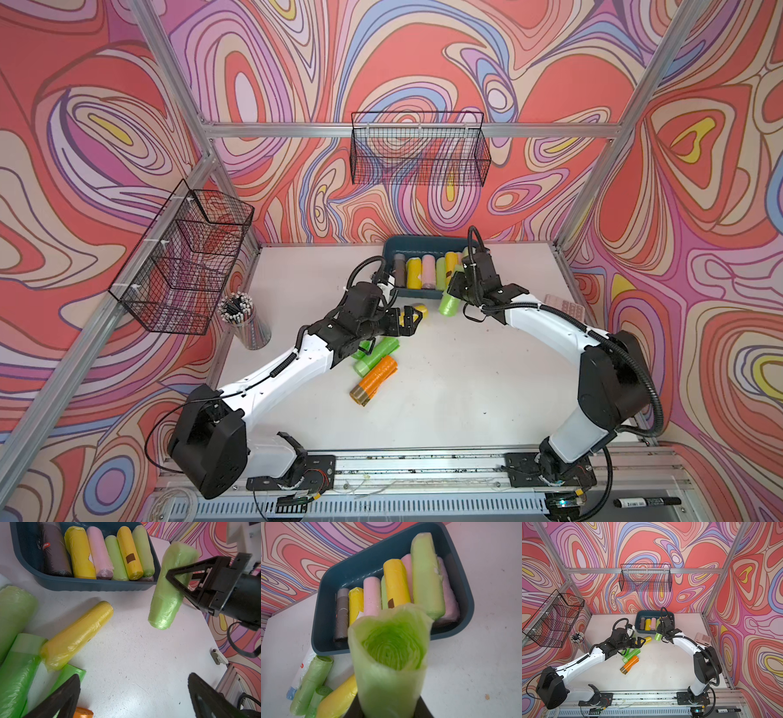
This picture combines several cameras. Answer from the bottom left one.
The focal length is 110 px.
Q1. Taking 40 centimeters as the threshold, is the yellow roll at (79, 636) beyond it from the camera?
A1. No.

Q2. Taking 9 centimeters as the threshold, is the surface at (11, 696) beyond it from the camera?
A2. Yes.

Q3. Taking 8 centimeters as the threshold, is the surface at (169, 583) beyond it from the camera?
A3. Yes.

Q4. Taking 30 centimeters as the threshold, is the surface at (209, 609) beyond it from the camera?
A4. No.

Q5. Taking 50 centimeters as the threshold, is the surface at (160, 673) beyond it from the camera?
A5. No.

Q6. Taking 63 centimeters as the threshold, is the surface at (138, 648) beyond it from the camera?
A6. No.

